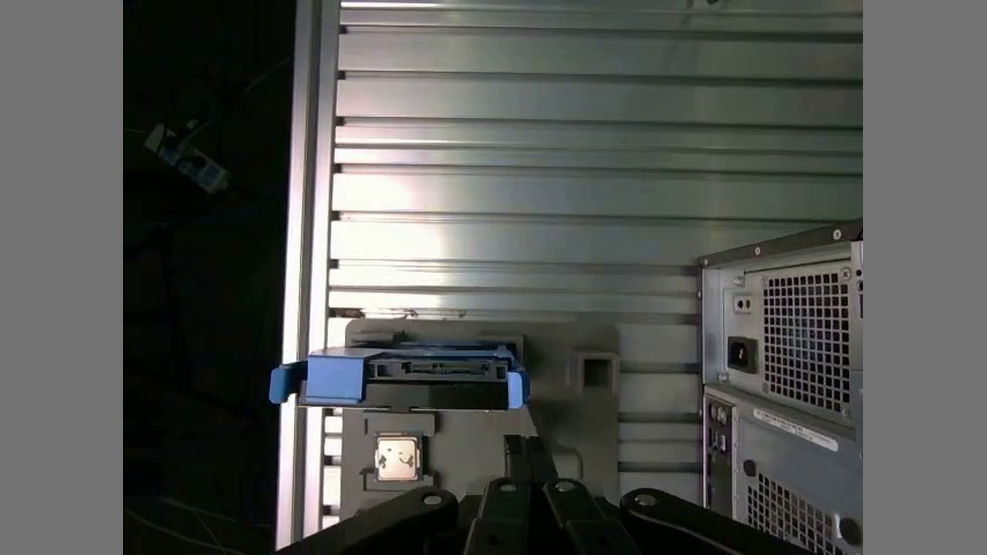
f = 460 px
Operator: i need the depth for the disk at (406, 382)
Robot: 216 mm
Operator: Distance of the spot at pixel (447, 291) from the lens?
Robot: 374 mm
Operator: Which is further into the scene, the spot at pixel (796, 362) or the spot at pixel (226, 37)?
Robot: The spot at pixel (226, 37)
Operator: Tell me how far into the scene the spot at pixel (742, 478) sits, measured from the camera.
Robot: 299 mm
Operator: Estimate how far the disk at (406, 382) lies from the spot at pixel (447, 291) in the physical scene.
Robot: 164 mm
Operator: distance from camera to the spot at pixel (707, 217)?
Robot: 376 mm
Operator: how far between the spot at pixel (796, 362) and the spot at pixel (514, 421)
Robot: 197 mm
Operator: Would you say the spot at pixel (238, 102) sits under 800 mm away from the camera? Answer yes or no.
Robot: No
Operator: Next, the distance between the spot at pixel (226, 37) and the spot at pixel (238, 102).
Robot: 186 mm
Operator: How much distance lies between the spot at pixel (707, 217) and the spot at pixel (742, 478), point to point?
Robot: 199 mm
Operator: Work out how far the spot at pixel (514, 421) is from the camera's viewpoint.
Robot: 360 mm
